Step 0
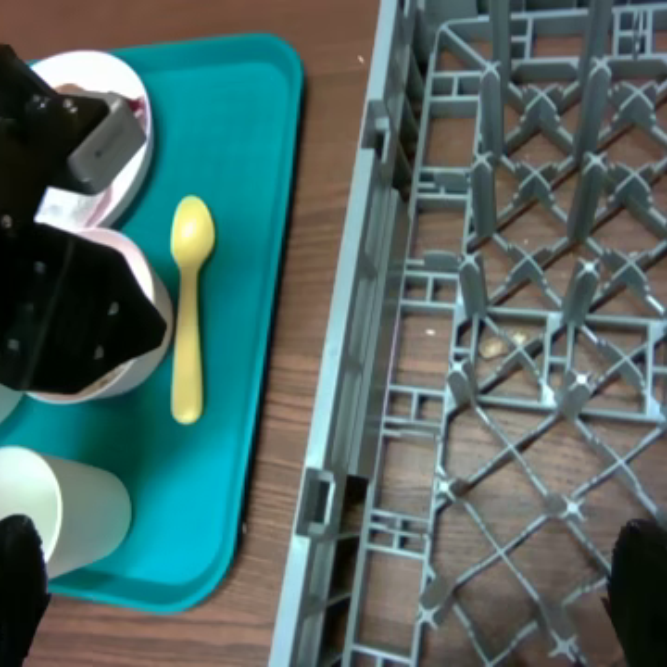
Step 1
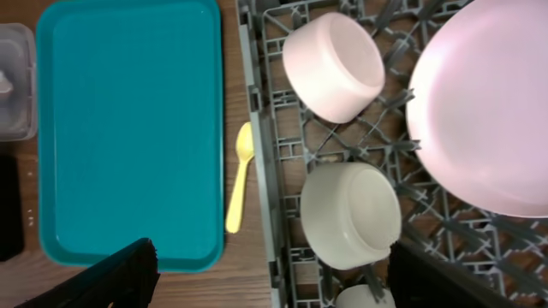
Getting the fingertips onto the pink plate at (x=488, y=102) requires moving 198 mm right, 8 mm up and 179 mm forward.
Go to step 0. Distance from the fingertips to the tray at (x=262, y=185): 367 mm.
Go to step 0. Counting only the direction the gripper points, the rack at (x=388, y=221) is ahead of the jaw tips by 256 mm.
